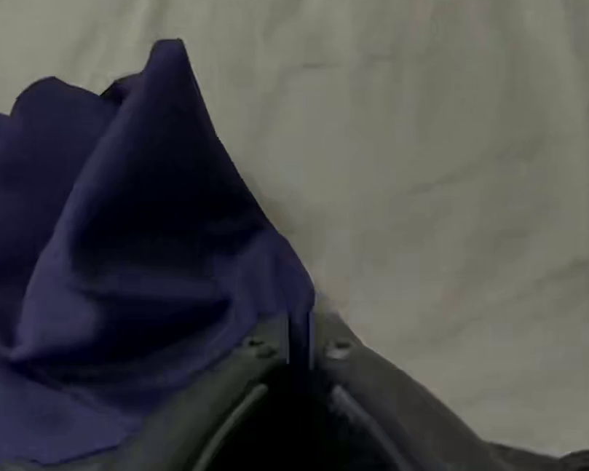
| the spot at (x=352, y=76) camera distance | 195 mm |
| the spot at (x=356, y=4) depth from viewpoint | 215 mm |
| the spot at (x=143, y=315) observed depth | 137 mm |
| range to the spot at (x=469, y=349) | 140 mm |
